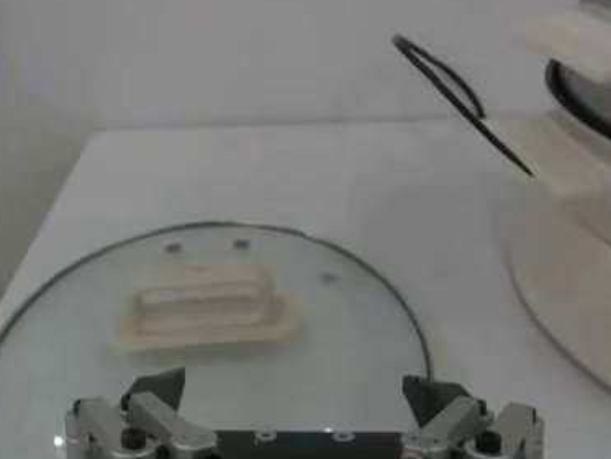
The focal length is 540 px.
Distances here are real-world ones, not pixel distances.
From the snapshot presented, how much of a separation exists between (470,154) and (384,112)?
11.2 cm

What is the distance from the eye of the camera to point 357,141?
0.589 m

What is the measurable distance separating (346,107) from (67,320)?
38.8cm

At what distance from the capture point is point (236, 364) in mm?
338

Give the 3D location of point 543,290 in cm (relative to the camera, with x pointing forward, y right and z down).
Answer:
(36.8, 15.7, 4.1)

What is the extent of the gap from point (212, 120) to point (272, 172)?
0.126 metres

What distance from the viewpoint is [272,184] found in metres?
0.518

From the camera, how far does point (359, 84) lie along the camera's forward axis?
23.73 inches

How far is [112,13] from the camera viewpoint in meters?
0.538

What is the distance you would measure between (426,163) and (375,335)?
248mm

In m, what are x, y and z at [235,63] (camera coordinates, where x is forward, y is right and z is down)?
(0.577, -0.076, -0.176)

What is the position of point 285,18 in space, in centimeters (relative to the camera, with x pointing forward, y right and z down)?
(55.6, -2.1, -21.3)

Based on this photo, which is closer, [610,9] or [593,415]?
[610,9]

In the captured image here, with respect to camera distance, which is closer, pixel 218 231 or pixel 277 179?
pixel 218 231

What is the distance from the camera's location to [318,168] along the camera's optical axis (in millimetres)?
543

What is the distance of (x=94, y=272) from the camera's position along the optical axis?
0.399 meters

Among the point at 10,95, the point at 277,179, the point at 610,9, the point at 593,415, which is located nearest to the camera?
the point at 610,9

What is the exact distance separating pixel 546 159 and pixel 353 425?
0.182 meters

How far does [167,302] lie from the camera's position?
12.66 inches

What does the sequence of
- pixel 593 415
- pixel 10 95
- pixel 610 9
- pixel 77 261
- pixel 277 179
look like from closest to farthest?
1. pixel 610 9
2. pixel 593 415
3. pixel 77 261
4. pixel 277 179
5. pixel 10 95

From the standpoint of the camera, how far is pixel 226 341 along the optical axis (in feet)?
1.152

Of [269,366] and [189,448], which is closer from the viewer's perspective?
[189,448]

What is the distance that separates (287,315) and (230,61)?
0.339 metres
